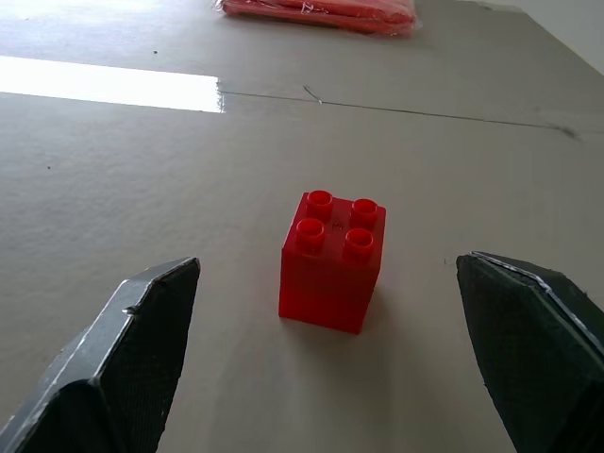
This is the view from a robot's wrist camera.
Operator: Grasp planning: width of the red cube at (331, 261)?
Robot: 1.2 inches
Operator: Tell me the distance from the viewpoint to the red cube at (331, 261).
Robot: 4.5 inches
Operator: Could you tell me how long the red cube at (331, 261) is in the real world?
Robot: 1.8 inches
